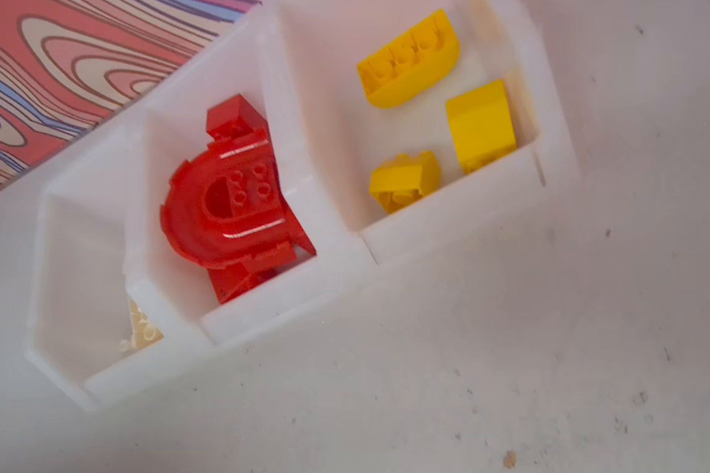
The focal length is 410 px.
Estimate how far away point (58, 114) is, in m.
0.54
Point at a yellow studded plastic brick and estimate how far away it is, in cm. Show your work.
Pixel: (415, 61)
Edges: (395, 39), (427, 87)
Apparent span = √((427 - 395)² + (87 - 39)²) = 58 px
Actual span ≈ 3.9 cm
Distance = focal length · actual span / apparent span = 410 · 3.9 / 58 = 27.6 cm
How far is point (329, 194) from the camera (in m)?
0.21
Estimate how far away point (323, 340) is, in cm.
27.2
